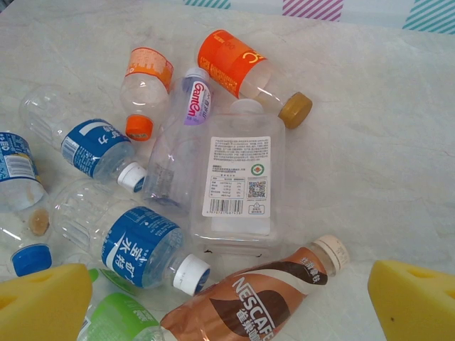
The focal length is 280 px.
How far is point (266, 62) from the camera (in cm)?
31.9
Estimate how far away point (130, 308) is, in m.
0.226
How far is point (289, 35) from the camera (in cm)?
41.3
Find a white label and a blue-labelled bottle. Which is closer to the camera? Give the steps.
White label: pixel (237, 184), depth ~ 25.9 cm
Blue-labelled bottle: pixel (87, 141), depth ~ 29.4 cm
Comparison: 25.9 < 29.4
Answer: white label
